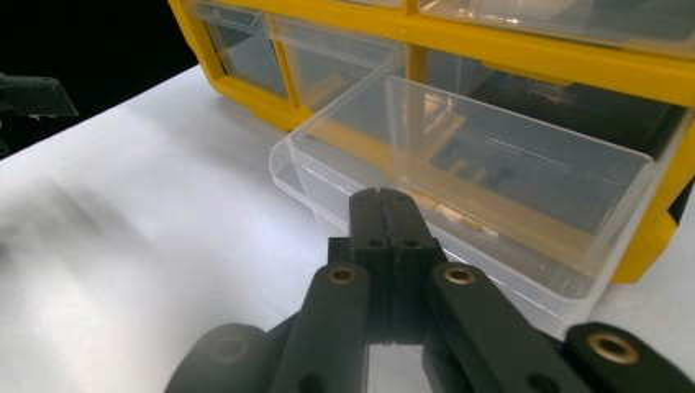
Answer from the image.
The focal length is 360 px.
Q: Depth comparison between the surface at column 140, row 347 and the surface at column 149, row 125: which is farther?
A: The surface at column 149, row 125.
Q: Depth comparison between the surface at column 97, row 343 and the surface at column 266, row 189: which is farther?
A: The surface at column 266, row 189.
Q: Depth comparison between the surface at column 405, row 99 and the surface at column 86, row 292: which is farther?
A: The surface at column 86, row 292.
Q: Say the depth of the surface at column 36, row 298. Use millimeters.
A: ~236 millimetres.
